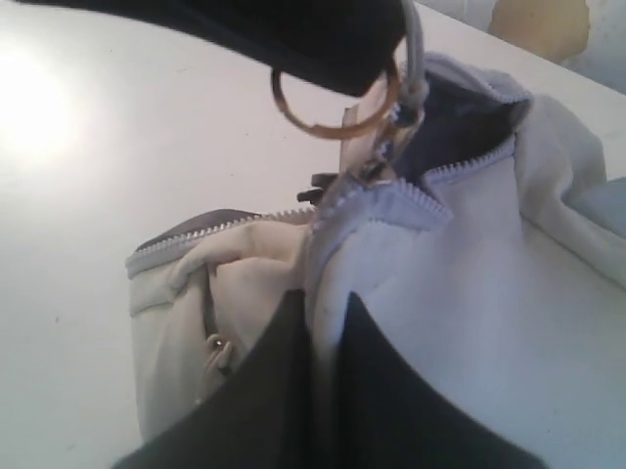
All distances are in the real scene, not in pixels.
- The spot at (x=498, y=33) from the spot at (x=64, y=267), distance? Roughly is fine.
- Estimated: 544 millimeters.
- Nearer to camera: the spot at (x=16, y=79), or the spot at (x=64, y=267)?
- The closer one is the spot at (x=64, y=267).
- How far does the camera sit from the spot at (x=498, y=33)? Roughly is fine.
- The camera is 598 millimeters from the spot at (x=498, y=33).
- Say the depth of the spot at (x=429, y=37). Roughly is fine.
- Around 571 millimeters.
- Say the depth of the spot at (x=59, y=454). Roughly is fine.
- About 279 millimeters.
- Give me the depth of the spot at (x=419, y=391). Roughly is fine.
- Close to 76 millimeters.
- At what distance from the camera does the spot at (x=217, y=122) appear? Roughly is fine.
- It's roughly 476 millimeters from the lens.
